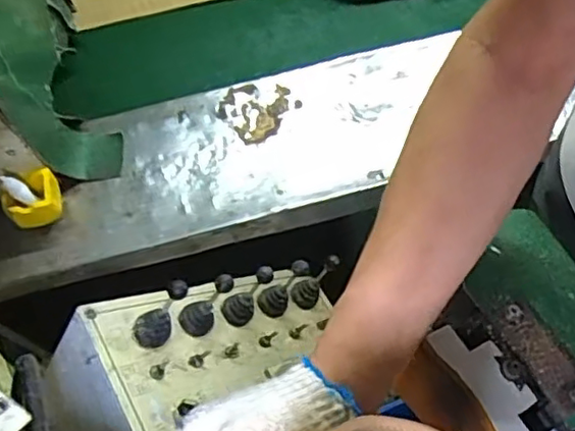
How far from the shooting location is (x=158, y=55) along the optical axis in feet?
3.623

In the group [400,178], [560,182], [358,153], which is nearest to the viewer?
[400,178]

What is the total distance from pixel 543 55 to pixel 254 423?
0.276 meters

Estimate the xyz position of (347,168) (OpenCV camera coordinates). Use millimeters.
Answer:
(85, -66, 883)

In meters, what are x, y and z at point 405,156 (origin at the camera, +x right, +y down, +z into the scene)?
(0.079, -0.040, 0.419)

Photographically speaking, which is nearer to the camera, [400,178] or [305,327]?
[400,178]

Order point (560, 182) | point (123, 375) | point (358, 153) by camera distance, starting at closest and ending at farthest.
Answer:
1. point (560, 182)
2. point (123, 375)
3. point (358, 153)

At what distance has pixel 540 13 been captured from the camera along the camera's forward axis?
1.141ft

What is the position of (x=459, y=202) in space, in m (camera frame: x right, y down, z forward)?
(0.109, -0.008, 0.392)

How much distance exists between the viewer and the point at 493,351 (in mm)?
434

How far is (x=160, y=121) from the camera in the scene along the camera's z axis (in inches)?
37.86

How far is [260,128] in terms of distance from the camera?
0.939m

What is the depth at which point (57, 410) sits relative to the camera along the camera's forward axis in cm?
76.6

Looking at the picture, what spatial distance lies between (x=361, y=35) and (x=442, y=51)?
0.678 ft

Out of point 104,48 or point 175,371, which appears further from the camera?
point 104,48

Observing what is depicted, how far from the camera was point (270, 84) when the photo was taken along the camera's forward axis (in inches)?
37.56

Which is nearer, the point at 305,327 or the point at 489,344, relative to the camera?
the point at 489,344

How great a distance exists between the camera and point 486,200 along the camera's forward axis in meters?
0.401

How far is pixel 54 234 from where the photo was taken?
2.948 ft

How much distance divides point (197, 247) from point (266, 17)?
0.441 metres

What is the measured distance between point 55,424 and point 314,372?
0.505 m

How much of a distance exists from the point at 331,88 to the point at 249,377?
0.439 m

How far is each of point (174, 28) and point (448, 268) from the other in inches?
33.28
